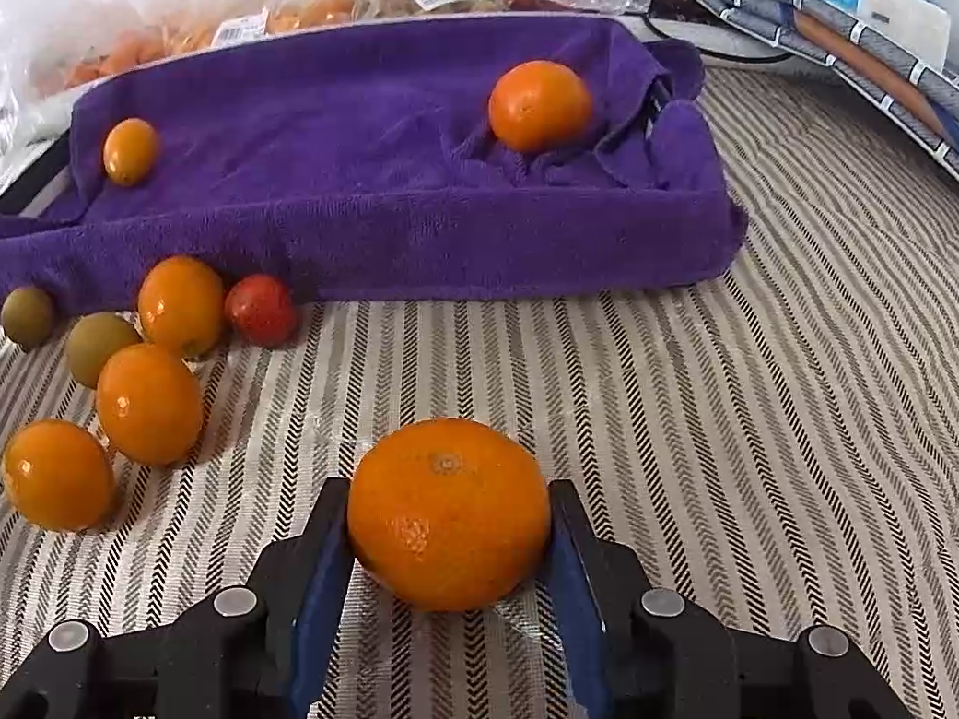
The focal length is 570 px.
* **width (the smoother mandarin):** 4 centimetres
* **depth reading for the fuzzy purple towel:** 24 centimetres
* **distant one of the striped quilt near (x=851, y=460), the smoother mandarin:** the striped quilt
